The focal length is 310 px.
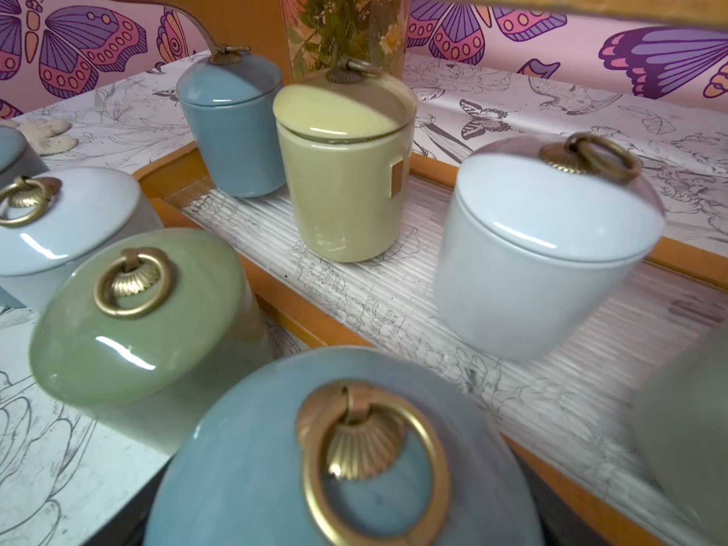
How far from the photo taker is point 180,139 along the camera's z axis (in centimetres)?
34.8

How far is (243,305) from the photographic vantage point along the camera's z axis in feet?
0.392

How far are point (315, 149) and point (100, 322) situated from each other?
11.3cm

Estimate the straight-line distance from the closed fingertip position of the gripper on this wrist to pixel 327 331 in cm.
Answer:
8.2

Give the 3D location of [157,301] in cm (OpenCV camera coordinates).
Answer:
(-7.3, 0.9, 10.3)

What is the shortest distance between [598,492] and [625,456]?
0.077 ft

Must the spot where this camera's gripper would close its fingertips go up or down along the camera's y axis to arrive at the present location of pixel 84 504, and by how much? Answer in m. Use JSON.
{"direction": "down", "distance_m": 0.050}

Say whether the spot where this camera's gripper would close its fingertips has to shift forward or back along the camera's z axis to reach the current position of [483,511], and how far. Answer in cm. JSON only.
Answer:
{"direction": "back", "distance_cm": 3.9}

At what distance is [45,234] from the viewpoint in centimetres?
12.9

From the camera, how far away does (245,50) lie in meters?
0.210

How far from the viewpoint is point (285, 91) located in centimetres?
16.4

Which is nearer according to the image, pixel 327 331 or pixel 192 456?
pixel 192 456

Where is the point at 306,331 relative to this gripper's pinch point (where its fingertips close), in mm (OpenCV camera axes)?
(-27, -19, 77)

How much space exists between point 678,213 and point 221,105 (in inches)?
14.12

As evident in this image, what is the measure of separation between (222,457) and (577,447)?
166 mm

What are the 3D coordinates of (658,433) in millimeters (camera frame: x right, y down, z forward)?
(111, 57, 125)

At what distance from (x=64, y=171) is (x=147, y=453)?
0.144 meters

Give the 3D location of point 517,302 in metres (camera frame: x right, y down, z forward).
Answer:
(0.064, 0.012, 0.134)

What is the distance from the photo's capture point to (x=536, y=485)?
68 mm

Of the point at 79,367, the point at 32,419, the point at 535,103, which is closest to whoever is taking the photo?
the point at 79,367

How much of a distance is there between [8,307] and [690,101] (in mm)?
716

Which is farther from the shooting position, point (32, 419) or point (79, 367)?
point (32, 419)

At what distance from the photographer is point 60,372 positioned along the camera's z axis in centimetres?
9.9

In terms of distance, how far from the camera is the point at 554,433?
0.158 meters

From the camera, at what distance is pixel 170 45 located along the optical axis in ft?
1.872

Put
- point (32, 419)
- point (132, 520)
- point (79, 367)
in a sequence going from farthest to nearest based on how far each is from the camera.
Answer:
1. point (32, 419)
2. point (79, 367)
3. point (132, 520)
